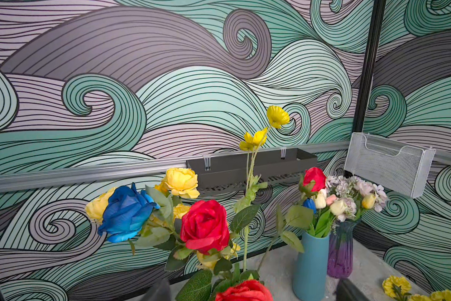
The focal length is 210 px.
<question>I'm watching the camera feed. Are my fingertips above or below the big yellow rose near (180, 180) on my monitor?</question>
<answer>The fingertips appear below the big yellow rose near (180, 180) in the picture.</answer>
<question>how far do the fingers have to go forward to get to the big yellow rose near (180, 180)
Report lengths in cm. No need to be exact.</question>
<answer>Around 23 centimeters forward.</answer>
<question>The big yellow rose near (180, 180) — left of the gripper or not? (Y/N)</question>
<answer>Y</answer>
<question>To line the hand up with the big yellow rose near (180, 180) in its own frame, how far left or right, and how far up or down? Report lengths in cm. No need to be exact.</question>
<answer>The gripper should go 12 centimeters left and 8 centimeters down.</answer>
